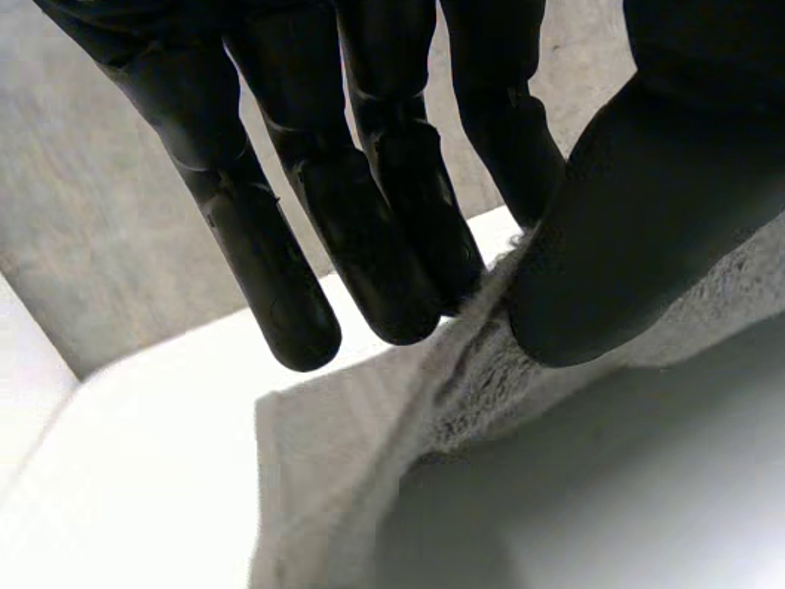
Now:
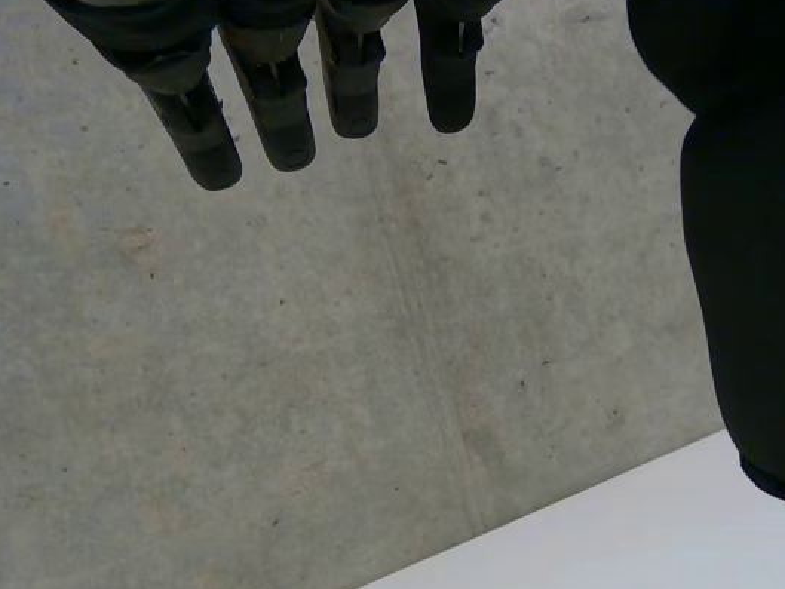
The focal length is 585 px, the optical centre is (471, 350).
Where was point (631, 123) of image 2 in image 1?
out of view
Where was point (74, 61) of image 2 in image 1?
out of view
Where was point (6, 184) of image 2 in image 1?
out of view
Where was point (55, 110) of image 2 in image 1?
out of view
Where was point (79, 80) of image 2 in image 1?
out of view
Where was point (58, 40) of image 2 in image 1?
out of view
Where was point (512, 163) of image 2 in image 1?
out of view
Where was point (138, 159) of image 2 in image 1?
out of view
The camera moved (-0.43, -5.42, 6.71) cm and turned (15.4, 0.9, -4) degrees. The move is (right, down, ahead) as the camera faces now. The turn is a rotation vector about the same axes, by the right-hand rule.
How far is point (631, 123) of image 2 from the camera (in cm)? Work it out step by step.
Match in image 1: out of view, so can't triangulate
Depth ≈ 75.4 cm
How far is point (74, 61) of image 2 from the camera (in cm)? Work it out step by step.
Match in image 1: out of view, so can't triangulate
Depth ≈ 55.5 cm
